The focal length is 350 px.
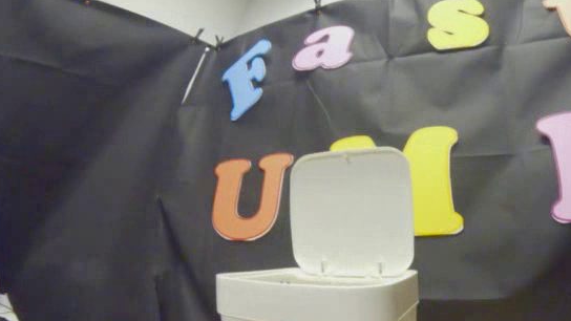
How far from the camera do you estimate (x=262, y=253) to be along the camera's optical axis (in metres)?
0.98

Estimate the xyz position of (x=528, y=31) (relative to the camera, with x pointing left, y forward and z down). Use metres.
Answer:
(-0.640, 0.724, -0.473)

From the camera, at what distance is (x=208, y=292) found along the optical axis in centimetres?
107.6

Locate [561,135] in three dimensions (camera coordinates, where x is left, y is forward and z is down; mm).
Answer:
(-613, 575, -95)

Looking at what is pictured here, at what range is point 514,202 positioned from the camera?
0.61 m

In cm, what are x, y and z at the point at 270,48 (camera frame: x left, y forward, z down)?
(10.0, 135.1, -52.7)

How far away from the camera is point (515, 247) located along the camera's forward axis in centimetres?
57.2

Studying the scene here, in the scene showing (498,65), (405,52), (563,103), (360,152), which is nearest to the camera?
(360,152)

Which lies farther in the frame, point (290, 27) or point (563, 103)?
point (290, 27)

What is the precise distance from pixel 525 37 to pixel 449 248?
0.72 meters

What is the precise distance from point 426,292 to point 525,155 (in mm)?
446

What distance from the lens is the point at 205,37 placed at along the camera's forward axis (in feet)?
5.52

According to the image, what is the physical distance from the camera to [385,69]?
97.3 centimetres

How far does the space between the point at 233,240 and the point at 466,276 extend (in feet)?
2.40

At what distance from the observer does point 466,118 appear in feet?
2.50

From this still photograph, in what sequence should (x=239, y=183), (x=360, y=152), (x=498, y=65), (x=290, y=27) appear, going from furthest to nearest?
(x=290, y=27) > (x=239, y=183) > (x=498, y=65) > (x=360, y=152)

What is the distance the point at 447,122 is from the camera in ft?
2.59

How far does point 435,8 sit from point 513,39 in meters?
0.31

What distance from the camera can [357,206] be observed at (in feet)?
1.55

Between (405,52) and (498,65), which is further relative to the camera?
(405,52)

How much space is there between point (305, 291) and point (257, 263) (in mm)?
747

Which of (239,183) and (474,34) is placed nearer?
(474,34)

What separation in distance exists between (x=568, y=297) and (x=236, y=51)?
1616 millimetres
